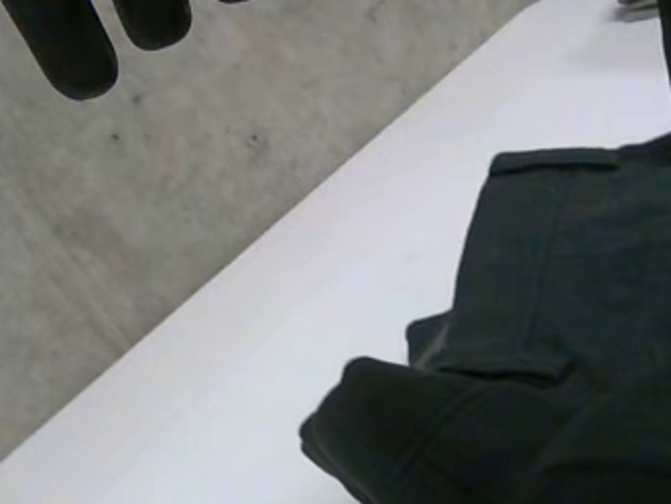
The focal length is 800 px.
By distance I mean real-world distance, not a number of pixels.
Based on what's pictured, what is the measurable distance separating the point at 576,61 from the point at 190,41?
34.8 centimetres

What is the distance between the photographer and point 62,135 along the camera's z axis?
66.0 cm

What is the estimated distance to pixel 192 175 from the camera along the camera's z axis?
0.727 metres

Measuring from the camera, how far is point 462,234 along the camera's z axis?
1.706 feet

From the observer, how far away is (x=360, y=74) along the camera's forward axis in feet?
2.746

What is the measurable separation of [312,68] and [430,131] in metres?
0.142

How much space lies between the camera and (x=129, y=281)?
695 millimetres

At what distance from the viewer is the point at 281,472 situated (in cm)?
41.2

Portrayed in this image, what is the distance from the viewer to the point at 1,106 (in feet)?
2.070

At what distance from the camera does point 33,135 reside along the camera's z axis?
646mm

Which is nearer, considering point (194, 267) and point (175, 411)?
point (175, 411)

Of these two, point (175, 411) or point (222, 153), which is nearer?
point (175, 411)

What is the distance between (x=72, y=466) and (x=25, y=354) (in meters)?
0.130

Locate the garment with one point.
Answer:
(665, 484)

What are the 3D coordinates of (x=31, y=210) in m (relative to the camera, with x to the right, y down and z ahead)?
(-0.244, -0.034, 0.648)

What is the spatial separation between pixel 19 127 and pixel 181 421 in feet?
0.937

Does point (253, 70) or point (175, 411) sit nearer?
point (175, 411)

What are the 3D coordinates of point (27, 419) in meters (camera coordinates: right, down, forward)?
(-0.244, 0.132, 0.647)
